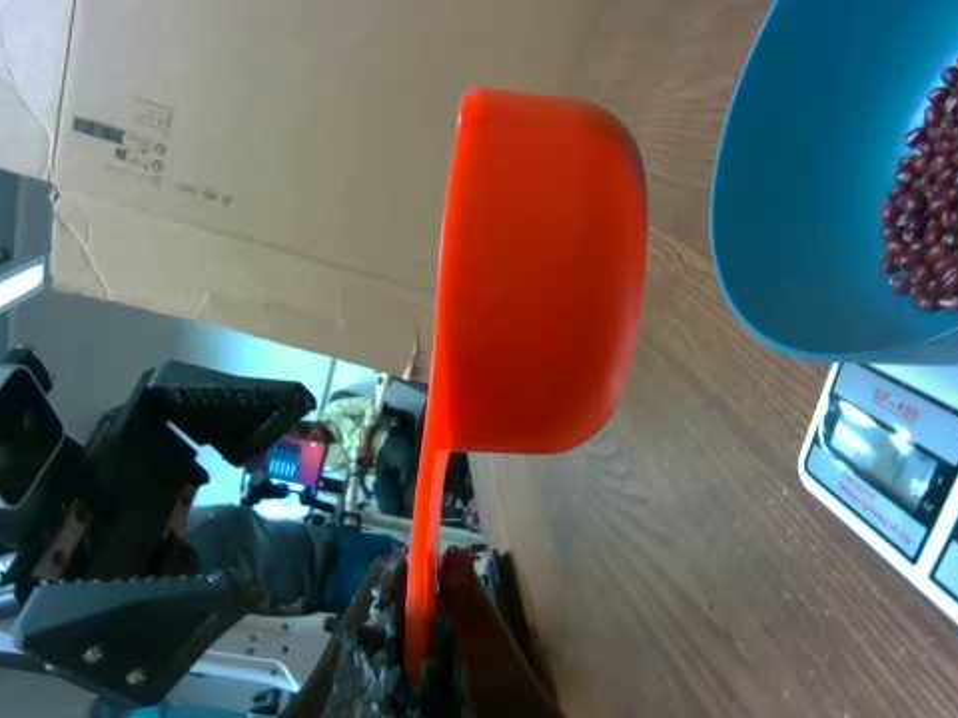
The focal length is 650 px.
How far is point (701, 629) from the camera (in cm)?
35.0
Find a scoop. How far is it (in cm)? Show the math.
Location: (539, 280)
Endpoints: (429, 382), (617, 401)
Size in pixels = sqrt((617 - 429)^2 + (401 - 382)^2) = 189 px
True size: about 2.9 cm
Depth = focal length * true size / size in pixels = 650 * 2.9 / 189 = 10.0 cm
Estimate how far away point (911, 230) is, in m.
0.22
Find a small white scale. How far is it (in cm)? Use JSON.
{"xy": [945, 445], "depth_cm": 21.7}
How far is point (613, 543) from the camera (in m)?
0.47
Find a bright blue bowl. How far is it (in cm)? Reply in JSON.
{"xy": [851, 56], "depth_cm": 23.3}
